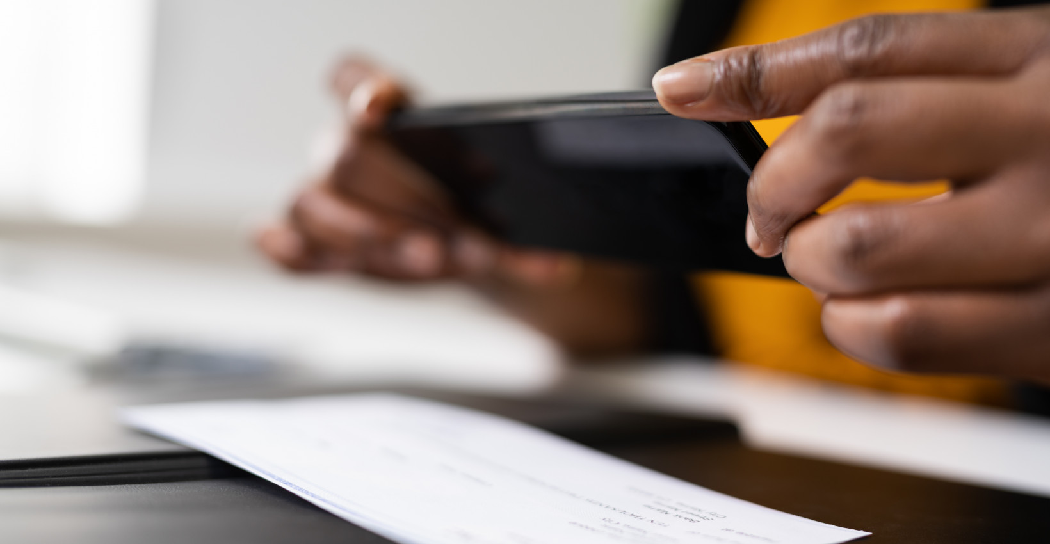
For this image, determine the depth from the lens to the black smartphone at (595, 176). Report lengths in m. Depth: 0.405 meters.
